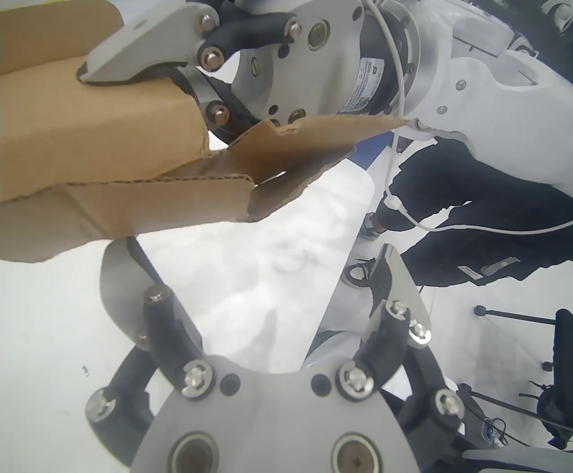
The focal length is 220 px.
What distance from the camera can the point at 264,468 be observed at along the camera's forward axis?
44 mm

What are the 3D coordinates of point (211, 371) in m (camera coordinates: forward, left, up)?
(0.059, 0.019, -0.038)

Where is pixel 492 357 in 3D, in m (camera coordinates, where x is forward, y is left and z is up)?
(1.102, -1.207, -0.682)

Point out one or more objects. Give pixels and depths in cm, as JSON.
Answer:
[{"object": "carton", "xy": [90, 153], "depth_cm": 6.2}]

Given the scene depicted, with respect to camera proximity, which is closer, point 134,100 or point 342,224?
point 134,100

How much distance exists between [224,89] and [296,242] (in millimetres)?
255

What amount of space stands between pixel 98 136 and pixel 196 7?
5.8 centimetres

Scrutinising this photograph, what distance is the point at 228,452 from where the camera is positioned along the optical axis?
0.149 feet

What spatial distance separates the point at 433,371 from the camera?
7.3 cm

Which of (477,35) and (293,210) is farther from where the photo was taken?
(293,210)

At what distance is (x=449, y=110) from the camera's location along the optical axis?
155mm

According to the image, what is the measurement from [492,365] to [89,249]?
5.894ft

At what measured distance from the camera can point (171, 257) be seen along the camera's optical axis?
290mm

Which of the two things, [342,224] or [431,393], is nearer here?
[431,393]

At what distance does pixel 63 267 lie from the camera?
9.97 inches

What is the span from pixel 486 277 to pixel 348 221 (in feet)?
1.692

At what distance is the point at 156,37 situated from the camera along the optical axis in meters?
0.071

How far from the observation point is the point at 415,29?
114mm
